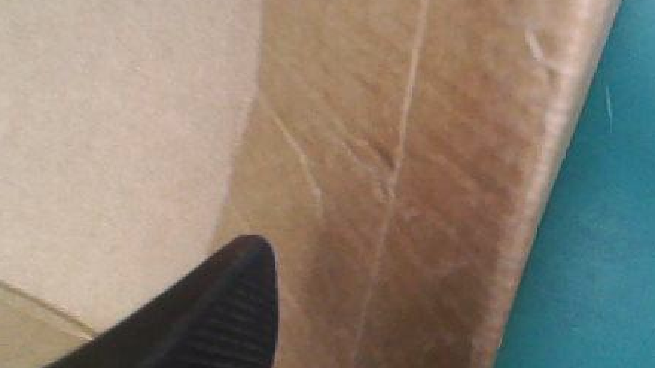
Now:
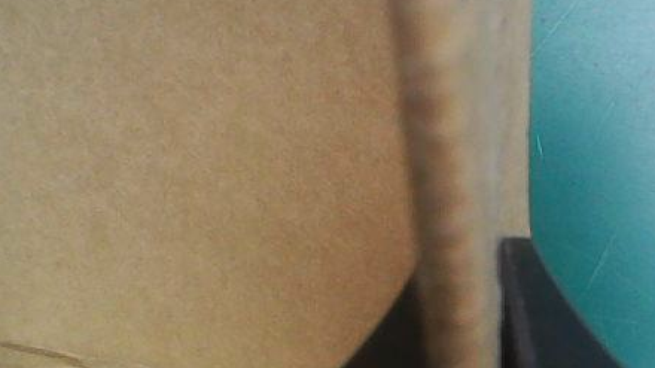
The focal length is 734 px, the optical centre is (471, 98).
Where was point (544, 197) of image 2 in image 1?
[604, 188]
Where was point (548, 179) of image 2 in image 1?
[613, 162]
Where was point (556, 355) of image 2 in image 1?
on the gripper
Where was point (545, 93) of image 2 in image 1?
[618, 24]
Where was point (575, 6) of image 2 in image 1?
out of view
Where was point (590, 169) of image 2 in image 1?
out of view
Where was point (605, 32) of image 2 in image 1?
out of view
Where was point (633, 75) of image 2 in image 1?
out of view
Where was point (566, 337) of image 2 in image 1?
on the gripper
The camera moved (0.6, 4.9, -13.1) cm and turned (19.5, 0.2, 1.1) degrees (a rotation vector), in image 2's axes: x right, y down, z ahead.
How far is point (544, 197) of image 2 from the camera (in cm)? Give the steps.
Match in image 1: (604, 188)
Lens distortion: small
Corrected for the turn = (604, 188) rotated by (-19.5, -0.2, -1.1) degrees = (620, 461)
Disparity in y = 461 − 197 = 264 px
Pixels from centre = 461 − 98 = 363 px
Depth = (focal length × move down − pixels from centre × move ahead) / disparity = (734 × 4.9 − 363 × (-13.1)) / 264 = (3596.6 − (-4755.3)) / 264 = 8351.9 / 264 = 31.6 cm
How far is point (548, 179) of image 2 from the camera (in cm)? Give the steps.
Match in image 1: (613, 162)
Lens distortion: small
Corrected for the turn = (613, 162) rotated by (-19.5, -0.2, -1.1) degrees = (627, 429)
Disparity in y = 429 − 179 = 250 px
Pixels from centre = 429 − 98 = 331 px
Depth = (focal length × move down − pixels from centre × move ahead) / disparity = (734 × 4.9 − 331 × (-13.1)) / 250 = (3596.6 − (-4336.1)) / 250 = 7932.7 / 250 = 31.7 cm
